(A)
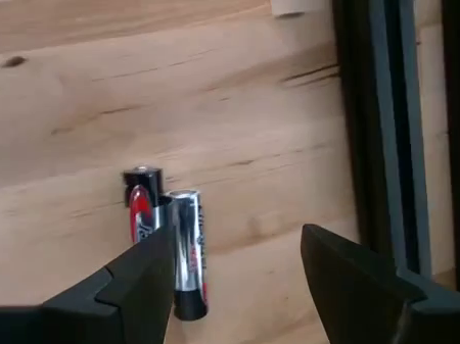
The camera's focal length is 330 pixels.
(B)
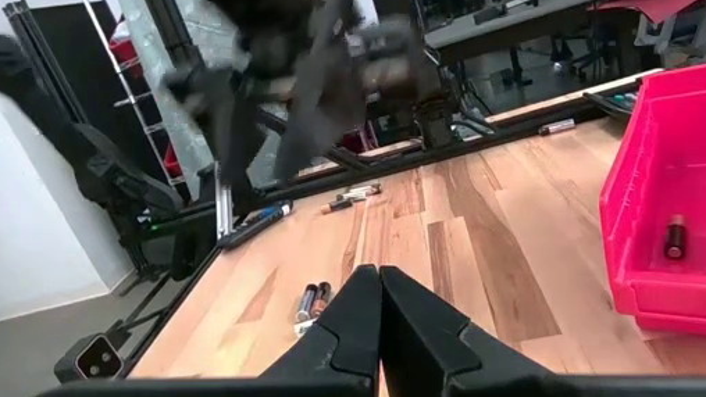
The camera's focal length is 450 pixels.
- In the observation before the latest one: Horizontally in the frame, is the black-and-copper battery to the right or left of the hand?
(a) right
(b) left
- b
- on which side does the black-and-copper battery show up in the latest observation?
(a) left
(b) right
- b
